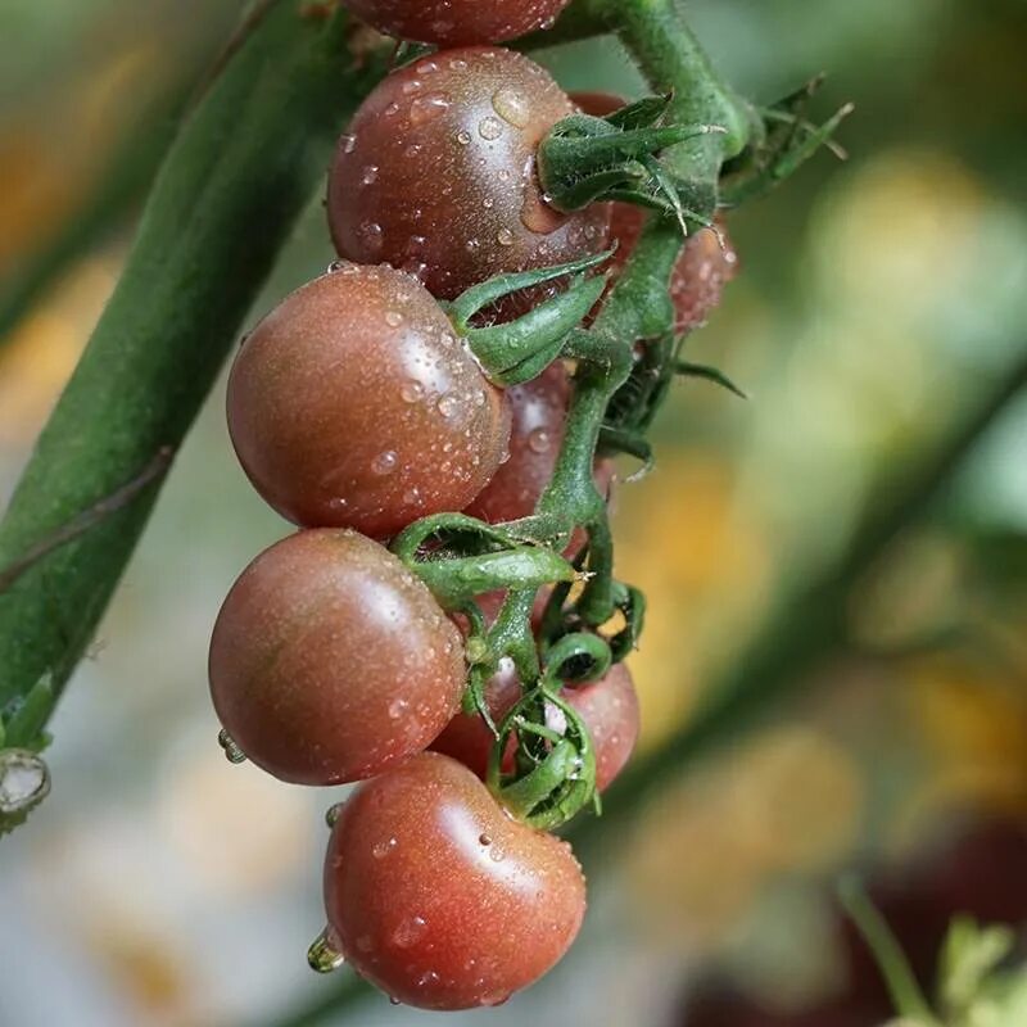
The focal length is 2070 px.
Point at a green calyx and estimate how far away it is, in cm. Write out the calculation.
Location: (625, 162)
Edges: (538, 152), (714, 190)
Apparent size = sqrt((714 - 538)**2 + (190 - 152)**2) = 180 px
Real size ~ 1.9 cm
Depth = focal length * real size / apparent size = 2070 * 1.9 / 180 = 21.9 cm
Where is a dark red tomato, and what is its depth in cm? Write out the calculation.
Location: (456, 172)
Edges: (330, 188), (605, 206)
Apparent size = sqrt((605 - 330)**2 + (206 - 188)**2) = 276 px
Real size ~ 3.0 cm
Depth = focal length * real size / apparent size = 2070 * 3.0 / 276 = 22.5 cm
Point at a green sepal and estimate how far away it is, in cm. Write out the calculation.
Location: (534, 334)
Edges: (483, 369), (605, 284)
Apparent size = sqrt((605 - 483)**2 + (369 - 284)**2) = 149 px
Real size ~ 1.6 cm
Depth = focal length * real size / apparent size = 2070 * 1.6 / 149 = 22.2 cm
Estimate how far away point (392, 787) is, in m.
0.231
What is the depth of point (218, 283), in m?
0.279
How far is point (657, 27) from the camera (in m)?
0.243
